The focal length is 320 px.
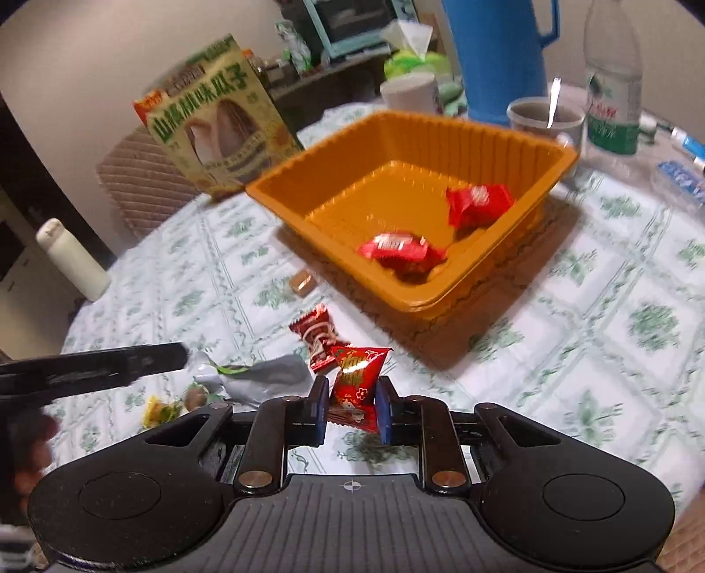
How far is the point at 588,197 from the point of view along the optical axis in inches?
9.88

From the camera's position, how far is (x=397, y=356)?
0.227 metres

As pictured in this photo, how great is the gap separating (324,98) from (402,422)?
1.520 m

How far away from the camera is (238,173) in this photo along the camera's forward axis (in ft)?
1.588

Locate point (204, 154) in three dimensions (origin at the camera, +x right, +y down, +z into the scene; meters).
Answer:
(-0.230, -0.236, 0.443)

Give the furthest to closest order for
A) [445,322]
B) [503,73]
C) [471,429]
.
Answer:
[503,73] → [445,322] → [471,429]

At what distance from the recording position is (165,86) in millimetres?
347

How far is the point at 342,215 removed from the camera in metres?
0.357

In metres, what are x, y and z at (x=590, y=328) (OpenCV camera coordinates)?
(0.164, 0.016, 0.183)

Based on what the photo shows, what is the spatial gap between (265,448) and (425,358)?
0.167m

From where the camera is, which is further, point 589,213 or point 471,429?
point 589,213

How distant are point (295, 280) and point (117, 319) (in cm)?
32.9

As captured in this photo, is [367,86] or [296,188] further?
[367,86]

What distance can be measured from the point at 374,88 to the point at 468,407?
1277 millimetres

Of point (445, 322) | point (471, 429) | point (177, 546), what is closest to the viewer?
point (177, 546)

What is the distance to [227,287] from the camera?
0.350m

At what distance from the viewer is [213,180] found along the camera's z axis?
1.594 ft

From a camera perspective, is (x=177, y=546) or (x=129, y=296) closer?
(x=177, y=546)

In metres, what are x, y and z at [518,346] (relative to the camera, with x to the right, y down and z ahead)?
(0.111, 0.027, 0.198)

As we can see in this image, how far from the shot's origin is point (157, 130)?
39.3cm

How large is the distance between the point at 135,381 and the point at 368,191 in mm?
351

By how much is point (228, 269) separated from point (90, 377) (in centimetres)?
26.8

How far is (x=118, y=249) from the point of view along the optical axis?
1214mm
